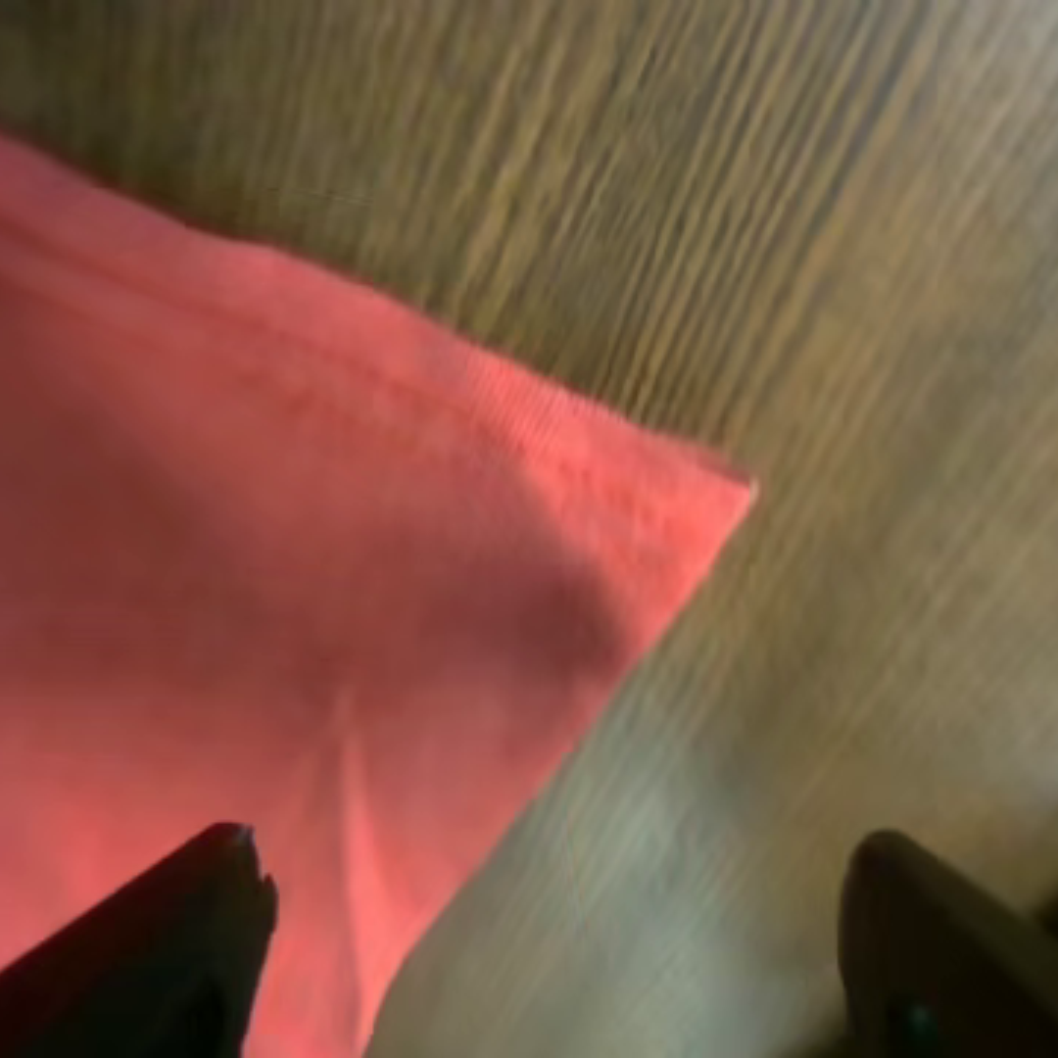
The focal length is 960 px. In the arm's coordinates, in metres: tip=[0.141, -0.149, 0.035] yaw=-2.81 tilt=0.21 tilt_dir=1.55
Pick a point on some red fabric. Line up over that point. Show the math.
Red fabric: pixel (133, 553)
Where the gripper would land: (579, 580)
Gap right in the picture ≈ -0.064 m
Gap up in the picture ≈ 0.001 m
Picture right, in the arm's axes = (cos(yaw), sin(yaw)) = (cos(-2.81), sin(-2.81)) = (-0.946, -0.326)
Picture up, in the arm's axes = (-sin(yaw), cos(yaw)) = (0.326, -0.946)
Move = gap right × picture right + gap up × picture up = -0.064 × (-0.946, -0.326) + 0.001 × (0.326, -0.946) = (0.061, 0.020) m
Target = tip + move = (0.141, -0.149) + (0.061, 0.020) = (0.202, -0.129) m
Distance to move = √(0.061² + 0.020²) = 0.064 m
Lined up already (within 0.02 m)? 0.064 ≥ 0.02, so no
